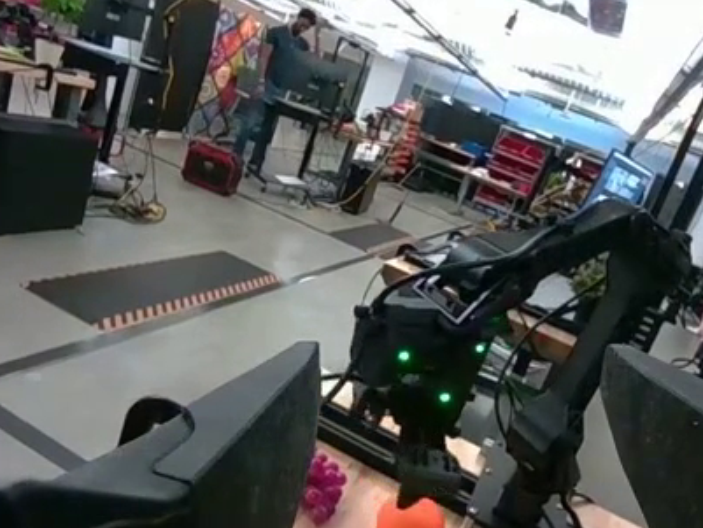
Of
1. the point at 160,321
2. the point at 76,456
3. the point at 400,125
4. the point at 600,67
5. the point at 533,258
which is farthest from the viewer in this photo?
the point at 400,125

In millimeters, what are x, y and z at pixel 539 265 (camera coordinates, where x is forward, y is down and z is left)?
(494, 2, -169)

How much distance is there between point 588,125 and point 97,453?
4.62m

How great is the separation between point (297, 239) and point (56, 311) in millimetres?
2419

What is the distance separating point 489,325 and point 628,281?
14.5 centimetres

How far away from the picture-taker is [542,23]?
4916 mm

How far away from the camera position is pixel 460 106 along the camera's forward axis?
5.41 meters

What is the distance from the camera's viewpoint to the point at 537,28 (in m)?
4.94

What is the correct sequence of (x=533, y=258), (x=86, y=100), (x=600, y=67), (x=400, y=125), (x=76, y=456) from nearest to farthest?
(x=533, y=258) < (x=76, y=456) < (x=86, y=100) < (x=600, y=67) < (x=400, y=125)

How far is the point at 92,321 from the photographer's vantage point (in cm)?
268.8

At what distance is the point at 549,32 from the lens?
16.096ft

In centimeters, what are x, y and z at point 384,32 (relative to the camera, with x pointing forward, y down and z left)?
(547.9, -222.5, -33.5)

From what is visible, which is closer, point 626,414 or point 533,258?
point 626,414

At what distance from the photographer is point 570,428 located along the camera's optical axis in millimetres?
541

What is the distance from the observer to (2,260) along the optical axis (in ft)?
9.91

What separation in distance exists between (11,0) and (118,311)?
85.68 inches

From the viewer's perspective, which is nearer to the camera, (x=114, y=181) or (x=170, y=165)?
(x=114, y=181)

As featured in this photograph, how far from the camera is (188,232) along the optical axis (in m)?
4.24

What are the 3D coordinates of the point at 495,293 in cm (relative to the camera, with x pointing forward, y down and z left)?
(48.5, 2.6, -12.6)

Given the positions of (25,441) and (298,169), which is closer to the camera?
(25,441)

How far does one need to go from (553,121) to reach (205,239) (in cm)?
322.1

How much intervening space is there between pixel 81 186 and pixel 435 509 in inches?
141.12

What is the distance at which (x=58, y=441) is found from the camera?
191.3cm
